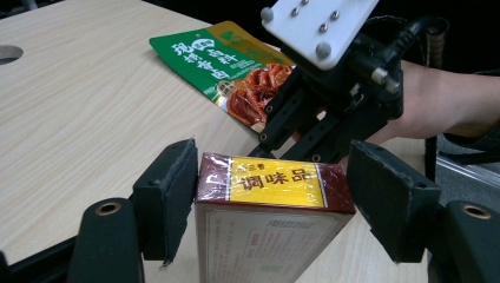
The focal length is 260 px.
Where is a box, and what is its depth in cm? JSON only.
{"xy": [275, 205], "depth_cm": 8.1}
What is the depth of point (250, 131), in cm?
28.5
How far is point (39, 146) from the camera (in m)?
0.238
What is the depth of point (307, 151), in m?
0.174
